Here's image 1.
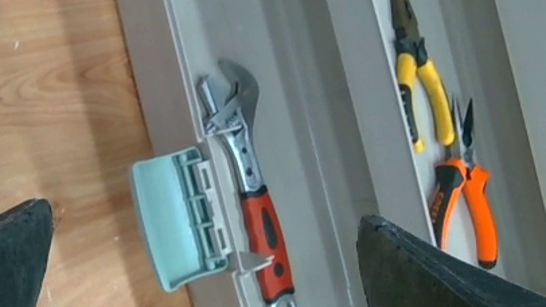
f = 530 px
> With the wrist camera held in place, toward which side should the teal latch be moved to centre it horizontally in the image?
Right
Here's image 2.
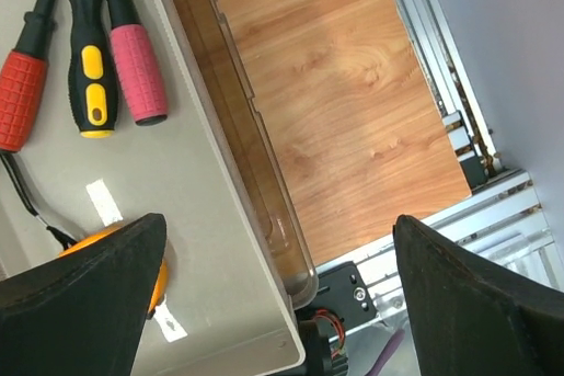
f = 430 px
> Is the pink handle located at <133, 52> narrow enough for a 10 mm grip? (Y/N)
N
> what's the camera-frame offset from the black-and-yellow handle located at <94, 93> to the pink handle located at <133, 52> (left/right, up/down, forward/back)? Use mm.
20 mm to the right, 23 mm up, 3 mm forward
